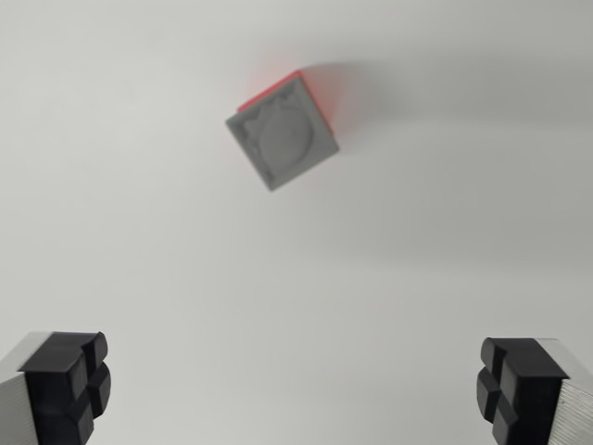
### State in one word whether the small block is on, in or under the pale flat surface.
On

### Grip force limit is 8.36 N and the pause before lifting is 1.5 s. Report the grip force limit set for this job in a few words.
8.36 N

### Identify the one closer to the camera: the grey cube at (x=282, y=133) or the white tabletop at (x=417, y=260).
The grey cube.

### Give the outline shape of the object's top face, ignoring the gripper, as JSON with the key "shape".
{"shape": "square"}

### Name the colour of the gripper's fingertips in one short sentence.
The gripper's fingertips are black.

